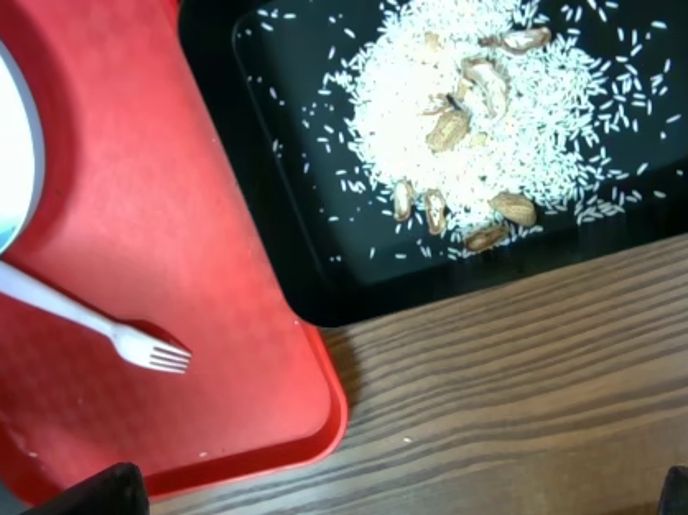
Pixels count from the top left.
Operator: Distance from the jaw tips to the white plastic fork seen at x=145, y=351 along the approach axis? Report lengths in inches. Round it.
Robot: I'd say 9 in.
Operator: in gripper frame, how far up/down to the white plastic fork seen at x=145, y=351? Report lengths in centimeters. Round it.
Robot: It's 11 cm down.
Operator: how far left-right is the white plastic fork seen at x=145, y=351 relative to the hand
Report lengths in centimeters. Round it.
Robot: 18 cm to the left, approximately.
